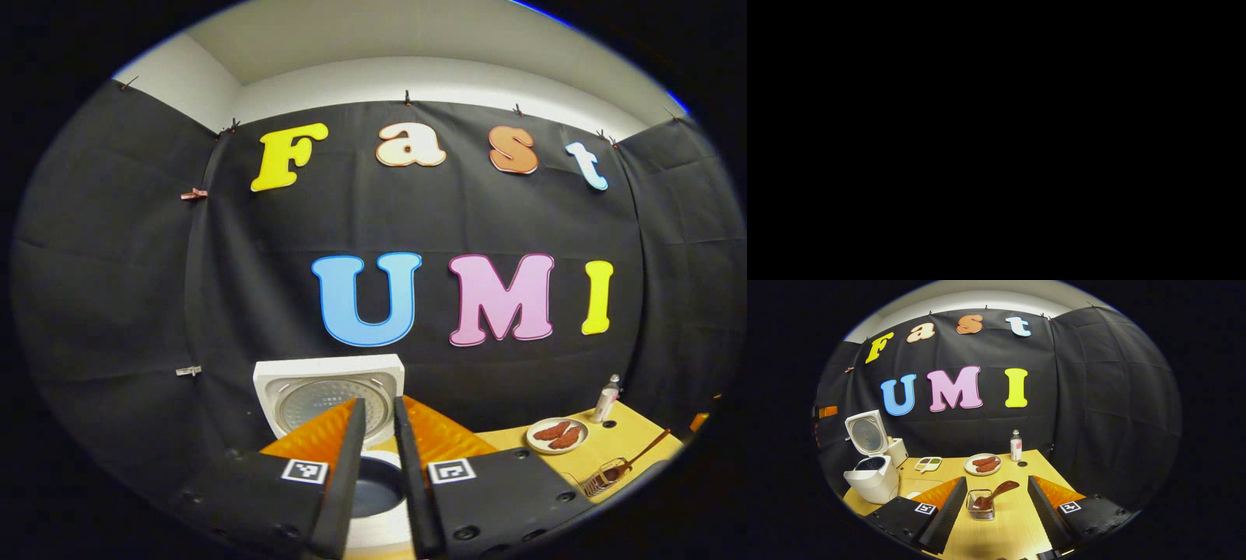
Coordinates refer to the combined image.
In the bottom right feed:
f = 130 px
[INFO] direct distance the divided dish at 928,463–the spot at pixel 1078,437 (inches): 39
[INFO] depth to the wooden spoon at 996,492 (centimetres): 25
